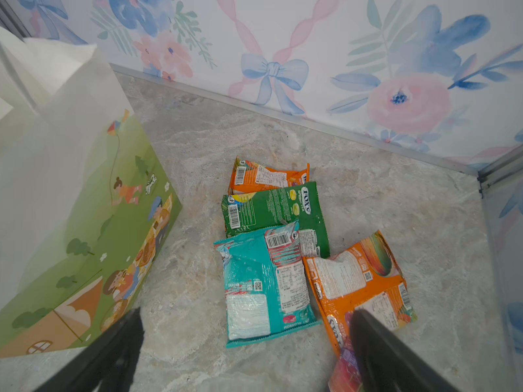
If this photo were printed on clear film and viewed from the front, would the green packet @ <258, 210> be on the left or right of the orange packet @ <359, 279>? left
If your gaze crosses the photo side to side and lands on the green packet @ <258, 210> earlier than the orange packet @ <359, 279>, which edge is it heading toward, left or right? right
